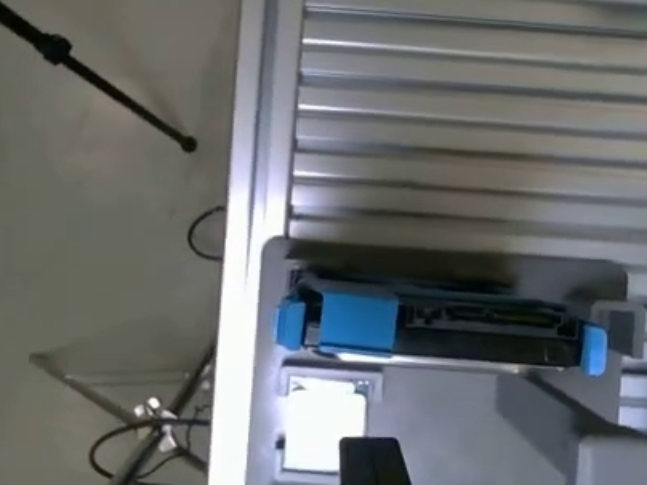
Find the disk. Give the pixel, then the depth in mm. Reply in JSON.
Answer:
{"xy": [446, 324], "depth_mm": 222}

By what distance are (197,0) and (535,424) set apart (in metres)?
1.127

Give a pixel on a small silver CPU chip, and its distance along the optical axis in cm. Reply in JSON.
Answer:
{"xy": [329, 412], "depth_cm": 35.7}

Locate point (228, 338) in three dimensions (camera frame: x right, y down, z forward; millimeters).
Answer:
(-56, 57, 376)

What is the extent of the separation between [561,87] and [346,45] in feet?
0.432

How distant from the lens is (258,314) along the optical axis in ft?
1.221

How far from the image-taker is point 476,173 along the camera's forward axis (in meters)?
0.376

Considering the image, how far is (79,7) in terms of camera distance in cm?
121.5

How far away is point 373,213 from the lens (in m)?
0.377

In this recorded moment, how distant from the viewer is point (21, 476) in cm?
122.3

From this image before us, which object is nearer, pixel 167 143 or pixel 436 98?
pixel 436 98

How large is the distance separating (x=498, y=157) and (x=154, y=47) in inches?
39.42

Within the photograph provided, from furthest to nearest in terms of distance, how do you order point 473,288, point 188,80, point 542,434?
point 188,80 → point 473,288 → point 542,434

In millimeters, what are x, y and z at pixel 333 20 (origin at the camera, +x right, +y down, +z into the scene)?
(6, -134, 375)

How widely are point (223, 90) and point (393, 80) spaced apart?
0.896 meters

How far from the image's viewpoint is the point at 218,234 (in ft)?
3.976

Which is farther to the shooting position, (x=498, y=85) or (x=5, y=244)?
(x=5, y=244)

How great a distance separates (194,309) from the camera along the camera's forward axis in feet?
3.990

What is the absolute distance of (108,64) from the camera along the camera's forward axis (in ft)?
3.988
